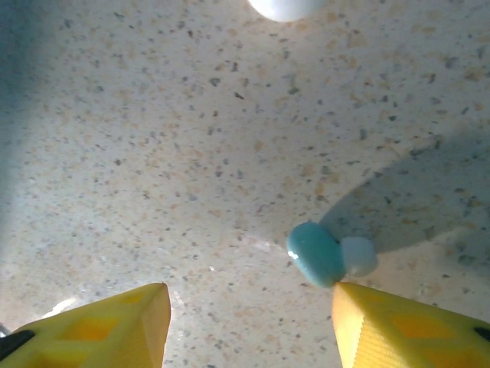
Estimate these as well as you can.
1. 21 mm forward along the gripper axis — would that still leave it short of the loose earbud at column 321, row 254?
no
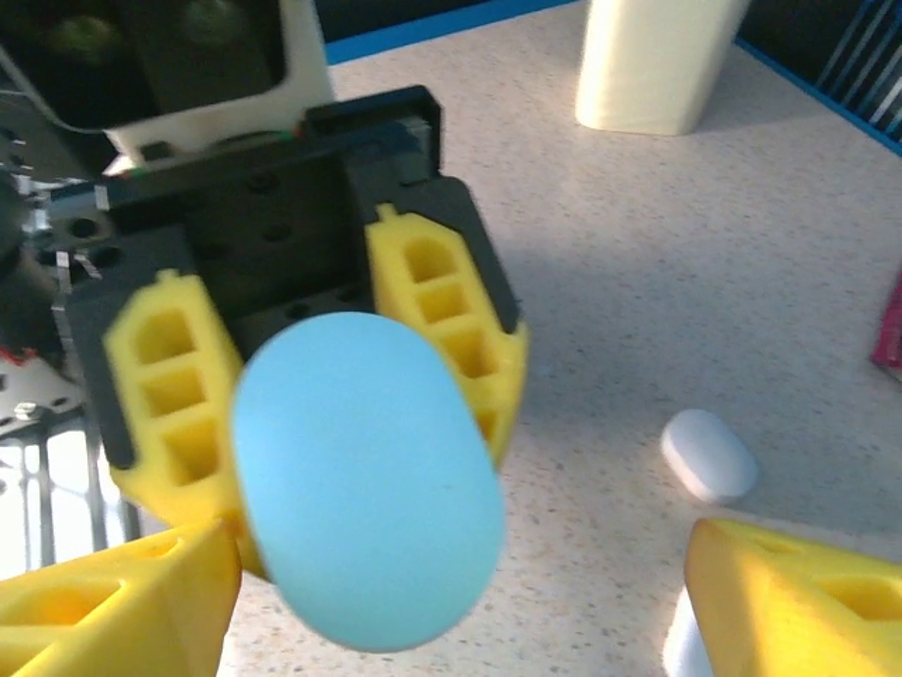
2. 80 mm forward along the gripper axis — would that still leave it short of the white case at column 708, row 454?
yes
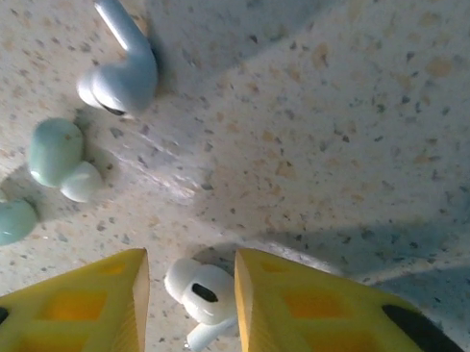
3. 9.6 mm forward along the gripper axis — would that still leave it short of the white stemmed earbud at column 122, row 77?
yes
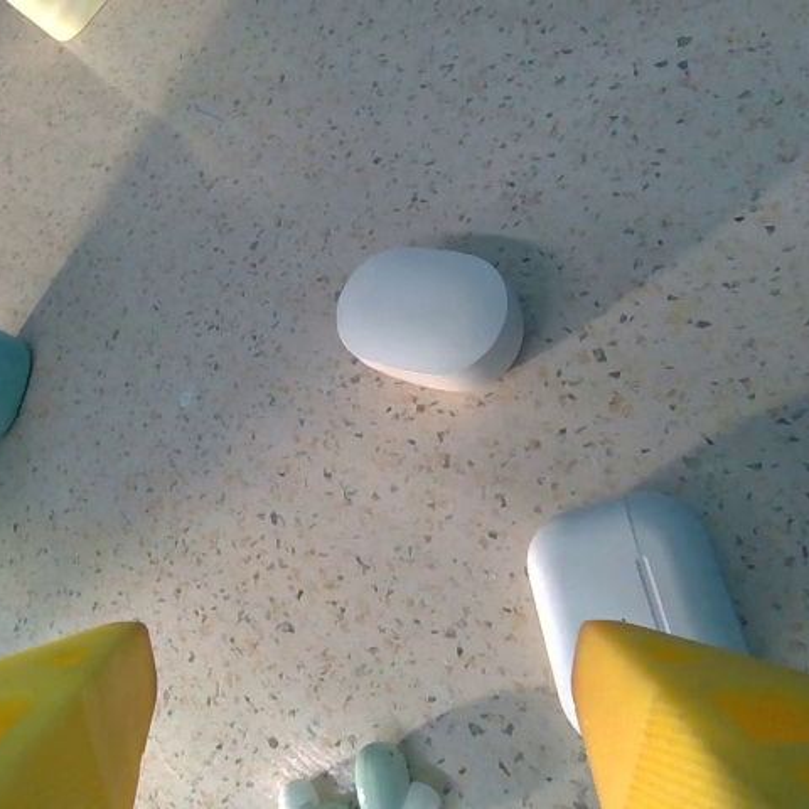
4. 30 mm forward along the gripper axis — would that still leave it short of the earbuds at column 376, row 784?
yes
